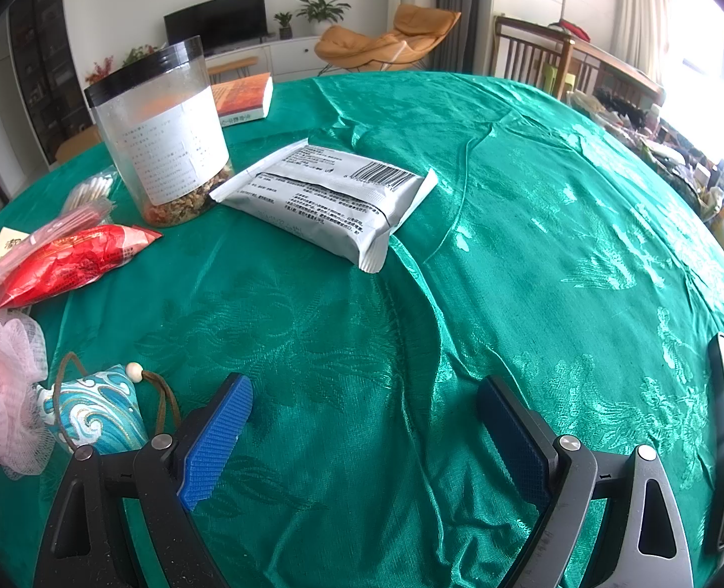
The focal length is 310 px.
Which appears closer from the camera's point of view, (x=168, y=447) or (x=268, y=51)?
(x=168, y=447)

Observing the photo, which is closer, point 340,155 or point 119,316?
point 119,316

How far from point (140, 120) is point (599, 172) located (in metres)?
0.388

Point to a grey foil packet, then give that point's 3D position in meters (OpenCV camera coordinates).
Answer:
(330, 198), at (-0.016, -0.050, 0.156)

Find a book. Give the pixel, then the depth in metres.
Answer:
(243, 98), 0.285 metres

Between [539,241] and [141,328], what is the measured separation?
23.3 cm

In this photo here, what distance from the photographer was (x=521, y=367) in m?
0.118

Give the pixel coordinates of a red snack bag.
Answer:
[70,263]

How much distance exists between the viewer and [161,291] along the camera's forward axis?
0.481ft

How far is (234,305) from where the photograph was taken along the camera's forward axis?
14.1 centimetres

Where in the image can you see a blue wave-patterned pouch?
[95,413]

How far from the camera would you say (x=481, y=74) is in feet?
5.664

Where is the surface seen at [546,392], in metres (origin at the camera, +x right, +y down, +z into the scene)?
(0.078, 0.042, 0.110)

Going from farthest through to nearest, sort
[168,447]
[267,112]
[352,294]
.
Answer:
1. [267,112]
2. [352,294]
3. [168,447]

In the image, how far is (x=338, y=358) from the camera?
124 millimetres

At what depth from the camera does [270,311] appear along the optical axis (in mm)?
138

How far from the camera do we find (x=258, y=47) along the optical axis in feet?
5.836

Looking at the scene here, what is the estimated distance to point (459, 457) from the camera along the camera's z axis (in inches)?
3.82

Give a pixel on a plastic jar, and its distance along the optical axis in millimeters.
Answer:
[160,133], 133 millimeters

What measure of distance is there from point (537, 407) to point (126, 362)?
192 millimetres

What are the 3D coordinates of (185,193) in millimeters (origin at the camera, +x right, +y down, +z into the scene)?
(-115, -65, 170)

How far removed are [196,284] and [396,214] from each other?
11.2 centimetres
